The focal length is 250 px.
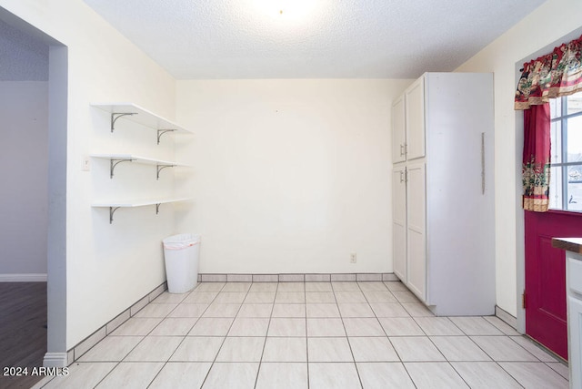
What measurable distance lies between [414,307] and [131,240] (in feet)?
8.95

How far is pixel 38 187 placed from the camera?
316cm

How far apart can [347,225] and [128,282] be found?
2.35 m

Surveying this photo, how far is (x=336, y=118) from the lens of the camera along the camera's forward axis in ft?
10.2

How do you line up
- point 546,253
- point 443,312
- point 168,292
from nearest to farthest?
point 546,253, point 443,312, point 168,292

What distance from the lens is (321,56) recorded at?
2.55m

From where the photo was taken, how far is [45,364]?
1.63 metres

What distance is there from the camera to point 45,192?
3.24 metres

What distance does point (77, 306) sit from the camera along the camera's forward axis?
174 centimetres

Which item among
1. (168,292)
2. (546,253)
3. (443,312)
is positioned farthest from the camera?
(168,292)

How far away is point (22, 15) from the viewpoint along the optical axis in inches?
55.2

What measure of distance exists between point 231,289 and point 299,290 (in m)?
0.79

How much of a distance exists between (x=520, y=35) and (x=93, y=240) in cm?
363

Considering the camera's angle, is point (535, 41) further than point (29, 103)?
No

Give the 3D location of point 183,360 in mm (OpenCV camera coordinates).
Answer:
(-730, 1122, 1718)

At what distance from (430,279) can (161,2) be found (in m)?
3.08

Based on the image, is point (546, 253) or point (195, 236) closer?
point (546, 253)

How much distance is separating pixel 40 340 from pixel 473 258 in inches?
141

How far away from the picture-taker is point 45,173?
3180mm

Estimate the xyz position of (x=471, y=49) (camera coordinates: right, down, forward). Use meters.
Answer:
(1.73, -1.39, 2.44)

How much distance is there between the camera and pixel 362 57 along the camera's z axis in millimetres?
2586

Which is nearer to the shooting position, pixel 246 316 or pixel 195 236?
pixel 246 316

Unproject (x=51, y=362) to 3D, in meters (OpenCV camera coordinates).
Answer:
(-1.55, 1.08, 1.63)
